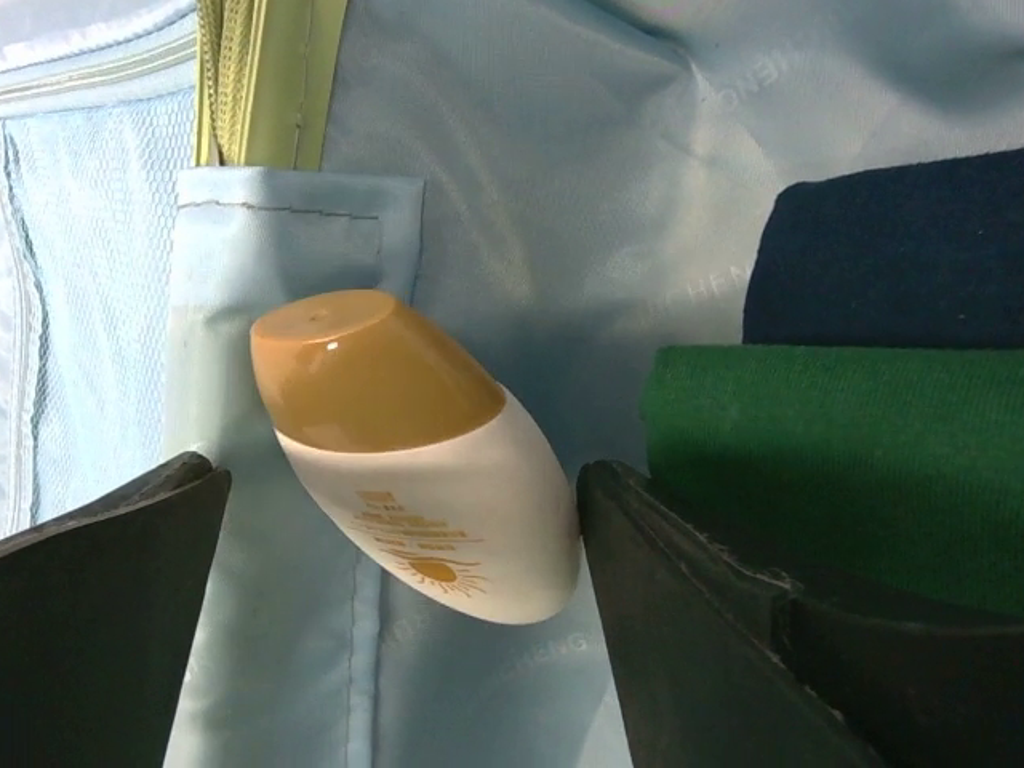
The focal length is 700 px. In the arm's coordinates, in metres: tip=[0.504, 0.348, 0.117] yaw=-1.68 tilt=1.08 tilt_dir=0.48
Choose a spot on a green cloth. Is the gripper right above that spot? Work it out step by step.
Green cloth: pixel (900, 460)
Going straight down, the gripper lands at: (398, 468)
Error right in the picture ~ 0.086 m
Error up in the picture ~ 0.009 m
Picture right, in the arm's axes = (cos(yaw), sin(yaw)) = (cos(-1.68), sin(-1.68)) = (-0.109, -0.994)
Picture up, in the arm's axes = (-sin(yaw), cos(yaw)) = (0.994, -0.109)
Move = error right * picture right + error up * picture up = 0.086 * (-0.109, -0.994) + 0.009 * (0.994, -0.109) = (0.000, -0.086) m
Target = tip + move = (0.504, 0.348) + (0.000, -0.086) = (0.504, 0.262) m
Length of the move = sqrt(0.000**2 + (-0.086)**2) = 0.086 m
Lined up (within 0.02 m)? 0.086 >= 0.02, so no
